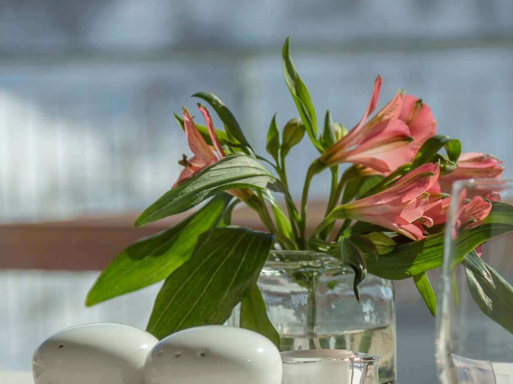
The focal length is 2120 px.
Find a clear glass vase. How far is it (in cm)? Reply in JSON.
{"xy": [330, 307], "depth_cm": 101.9}
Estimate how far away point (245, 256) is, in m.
1.01
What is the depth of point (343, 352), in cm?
100.8
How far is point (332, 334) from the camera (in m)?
1.02
